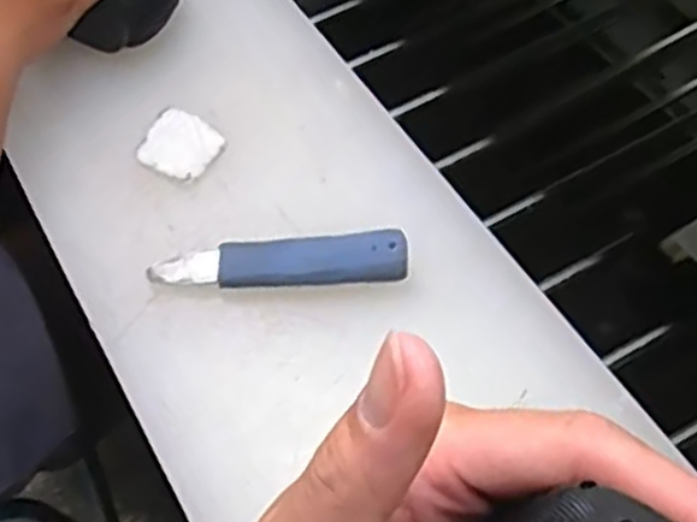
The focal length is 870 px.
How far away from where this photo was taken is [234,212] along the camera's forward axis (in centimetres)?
56.8

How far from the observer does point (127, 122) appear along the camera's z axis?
0.600m

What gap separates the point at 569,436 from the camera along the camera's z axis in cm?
20.4

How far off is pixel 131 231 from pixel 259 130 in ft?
0.376

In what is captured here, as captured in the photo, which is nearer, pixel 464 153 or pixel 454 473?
pixel 454 473

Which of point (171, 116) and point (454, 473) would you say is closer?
point (454, 473)

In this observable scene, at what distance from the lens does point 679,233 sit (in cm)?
56.7

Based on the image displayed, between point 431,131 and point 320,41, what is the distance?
0.359 ft

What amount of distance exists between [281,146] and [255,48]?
9.7 cm

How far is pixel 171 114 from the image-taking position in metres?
0.613

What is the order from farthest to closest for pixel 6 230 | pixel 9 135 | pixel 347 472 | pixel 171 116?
1. pixel 6 230
2. pixel 171 116
3. pixel 9 135
4. pixel 347 472

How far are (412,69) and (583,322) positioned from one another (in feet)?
0.852

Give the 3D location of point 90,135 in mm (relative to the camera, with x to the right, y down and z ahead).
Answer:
(-174, -85, 585)

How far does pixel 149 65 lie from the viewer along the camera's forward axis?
640mm

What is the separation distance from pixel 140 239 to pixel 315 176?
12.3 cm

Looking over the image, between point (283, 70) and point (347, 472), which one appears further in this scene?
point (283, 70)

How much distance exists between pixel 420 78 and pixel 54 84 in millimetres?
284

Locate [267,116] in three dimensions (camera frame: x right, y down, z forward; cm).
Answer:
(-5.7, -10.2, 60.9)

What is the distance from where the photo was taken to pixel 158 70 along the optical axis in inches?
25.19

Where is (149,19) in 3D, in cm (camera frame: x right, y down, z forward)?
(-14.3, -17.4, 62.6)

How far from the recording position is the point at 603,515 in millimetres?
183

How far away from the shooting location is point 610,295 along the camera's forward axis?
1.914 ft

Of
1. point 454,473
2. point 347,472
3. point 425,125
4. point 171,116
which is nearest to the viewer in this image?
point 347,472
